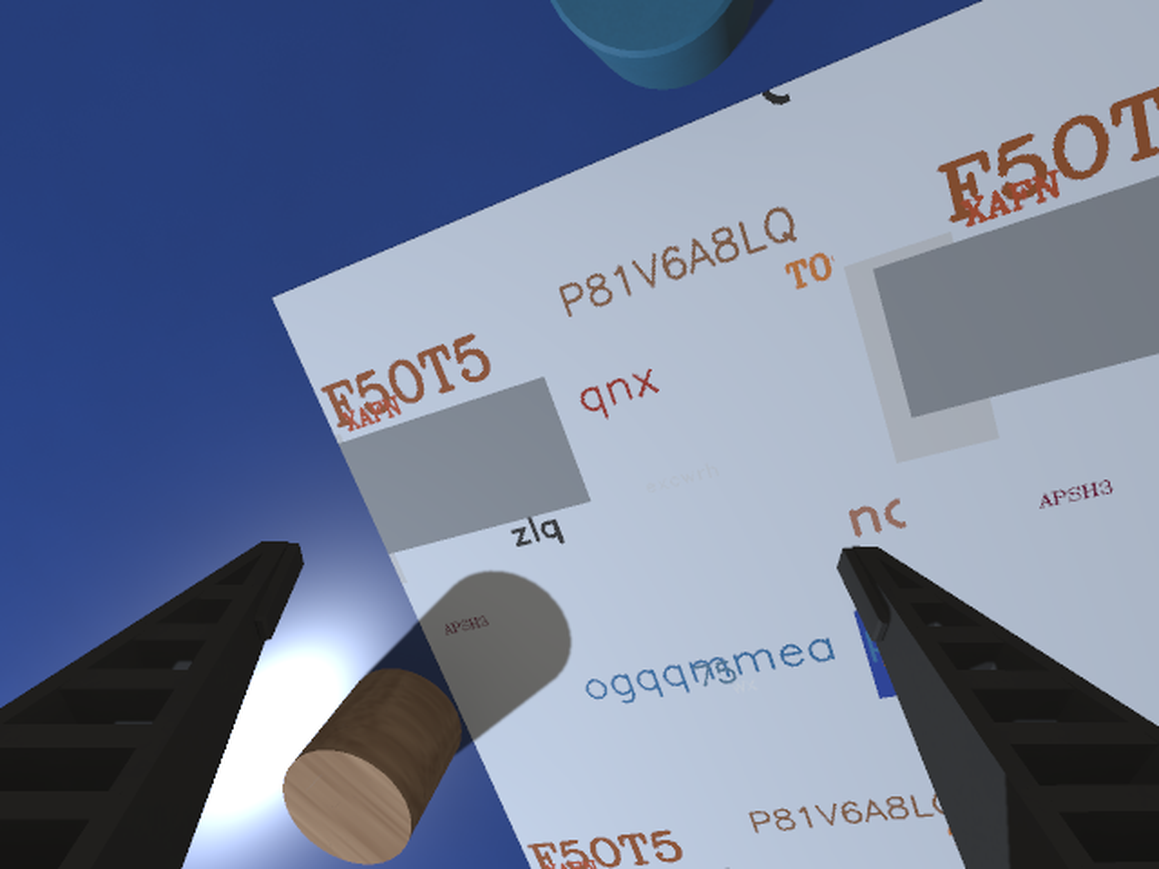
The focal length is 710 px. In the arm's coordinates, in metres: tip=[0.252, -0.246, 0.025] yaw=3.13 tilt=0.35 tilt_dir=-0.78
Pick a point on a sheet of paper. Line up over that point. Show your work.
Sheet of paper: pixel (763, 415)
Spot straight below the gripper: (650, 403)
Offset right in the picture ≈ 0.027 m
Offset up in the picture ≈ -0.001 m
Picture right, in the arm's axes = (cos(yaw), sin(yaw)) = (cos(3.13), sin(3.13)) = (-1.000, 0.012)
Picture up, in the arm's axes = (-sin(yaw), cos(yaw)) = (-0.012, -1.000)
Move = offset right × picture right + offset up × picture up = 0.027 × (-1.000, 0.012) + (-0.001) × (-0.012, -1.000) = (-0.027, 0.001) m
Goal = tip + move = (0.252, -0.246) + (-0.027, 0.001) = (0.225, -0.245) m
Length of the move = √((-0.027)² + 0.001²) = 0.027 m
Lined up already (within 0.02 m)? 0.027 ≥ 0.02, so no
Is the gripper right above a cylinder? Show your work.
Cylinder: pixel (373, 766)
Spot straight below the gripper: (650, 403)
Offset right in the picture ≈ -0.063 m
Offset up in the picture ≈ -0.096 m
Picture right, in the arm's axes = (cos(yaw), sin(yaw)) = (cos(3.13), sin(3.13)) = (-1.000, 0.012)
Picture up, in the arm's axes = (-sin(yaw), cos(yaw)) = (-0.012, -1.000)
Move = offset right × picture right + offset up × picture up = -0.063 × (-1.000, 0.012) + (-0.096) × (-0.012, -1.000) = (0.064, 0.095) m
Goal = tip + move = (0.252, -0.246) + (0.064, 0.095) = (0.316, -0.151) m
Length of the move = √(0.064² + 0.095²) = 0.115 m
Lined up (within 0.02 m)? 0.115 ≥ 0.02, so no
